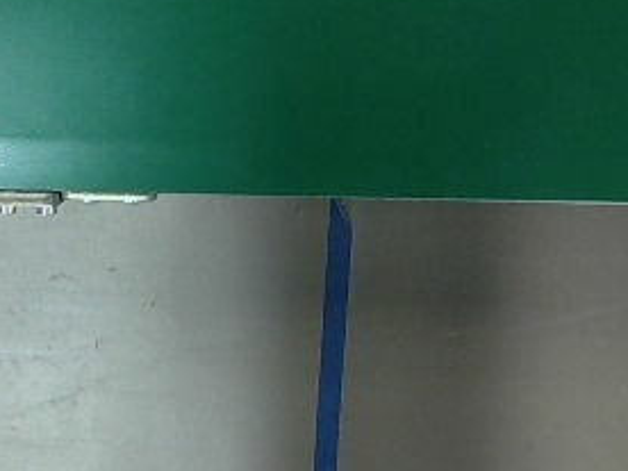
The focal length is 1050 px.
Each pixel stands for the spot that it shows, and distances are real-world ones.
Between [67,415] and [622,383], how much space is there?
23.9 cm

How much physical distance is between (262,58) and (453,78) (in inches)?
2.64

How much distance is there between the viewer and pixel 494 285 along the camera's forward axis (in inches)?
18.09

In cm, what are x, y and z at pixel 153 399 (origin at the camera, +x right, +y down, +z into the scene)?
(-6.9, 7.1, 45.5)

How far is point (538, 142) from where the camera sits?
379 mm

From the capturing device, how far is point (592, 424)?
0.47 m

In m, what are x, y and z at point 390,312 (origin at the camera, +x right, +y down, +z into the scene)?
(0.032, 0.033, 0.458)

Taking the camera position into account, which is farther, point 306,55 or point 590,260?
point 590,260

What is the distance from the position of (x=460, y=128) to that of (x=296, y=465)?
175 millimetres

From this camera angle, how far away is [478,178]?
14.92 inches

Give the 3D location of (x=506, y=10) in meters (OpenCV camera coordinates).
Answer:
(0.066, -0.078, 0.372)

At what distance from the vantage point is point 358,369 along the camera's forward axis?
18.14 inches

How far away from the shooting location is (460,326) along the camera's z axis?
46.1cm

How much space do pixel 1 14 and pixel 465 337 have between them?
0.773 ft

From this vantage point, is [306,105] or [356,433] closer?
[306,105]

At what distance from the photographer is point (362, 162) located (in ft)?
1.23

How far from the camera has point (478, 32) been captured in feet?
1.22

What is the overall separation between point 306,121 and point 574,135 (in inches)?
3.70

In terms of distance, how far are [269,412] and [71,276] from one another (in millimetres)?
104

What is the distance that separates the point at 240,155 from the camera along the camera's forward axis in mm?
370

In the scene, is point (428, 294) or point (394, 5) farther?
point (428, 294)
